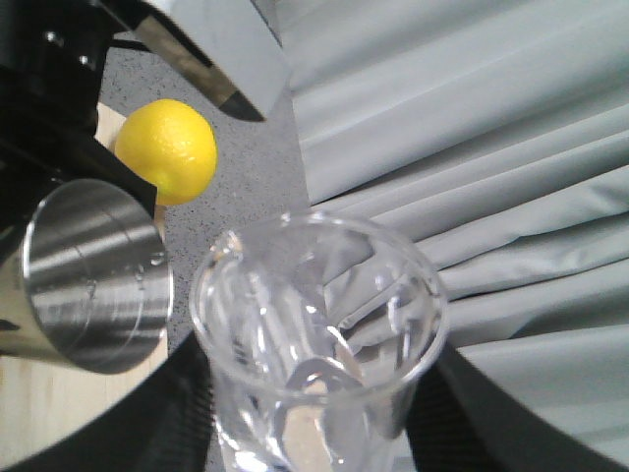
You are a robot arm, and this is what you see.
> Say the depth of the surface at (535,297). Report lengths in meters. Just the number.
0.519
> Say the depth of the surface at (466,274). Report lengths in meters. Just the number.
0.550
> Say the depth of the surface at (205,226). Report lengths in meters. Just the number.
0.439
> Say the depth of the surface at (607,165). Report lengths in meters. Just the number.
0.529
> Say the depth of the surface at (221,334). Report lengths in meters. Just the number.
0.105
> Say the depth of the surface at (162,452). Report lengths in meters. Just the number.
0.070
